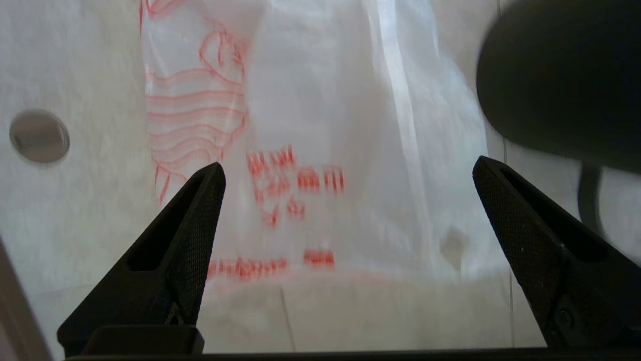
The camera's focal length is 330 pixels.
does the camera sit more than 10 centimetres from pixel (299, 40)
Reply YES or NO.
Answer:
YES
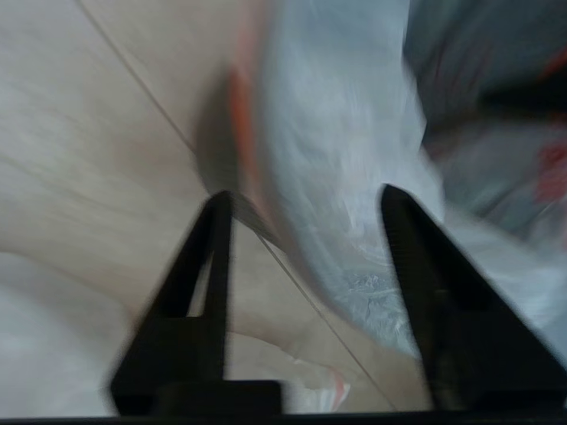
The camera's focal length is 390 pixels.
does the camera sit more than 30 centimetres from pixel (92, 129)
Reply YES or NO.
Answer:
YES
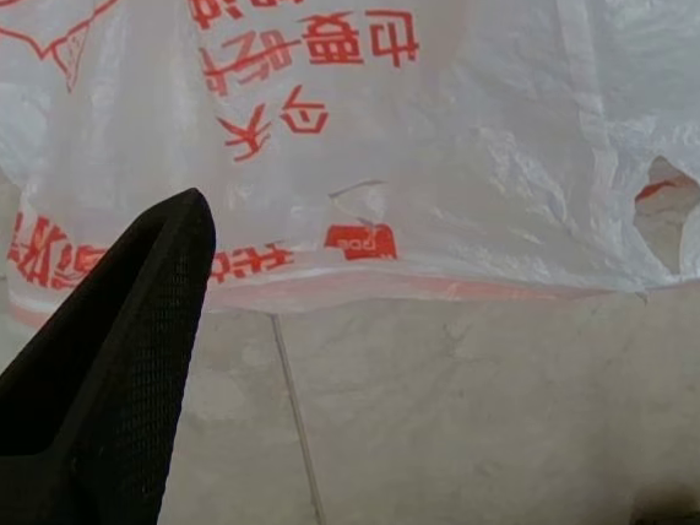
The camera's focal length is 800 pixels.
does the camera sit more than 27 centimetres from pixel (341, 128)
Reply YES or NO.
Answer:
YES
